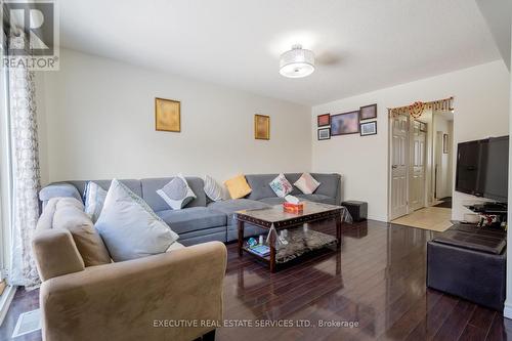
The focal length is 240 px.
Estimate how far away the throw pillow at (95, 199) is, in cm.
183.8
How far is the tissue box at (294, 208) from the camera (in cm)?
286.3
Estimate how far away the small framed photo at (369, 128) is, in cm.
459.0
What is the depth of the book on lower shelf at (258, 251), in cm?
269.1
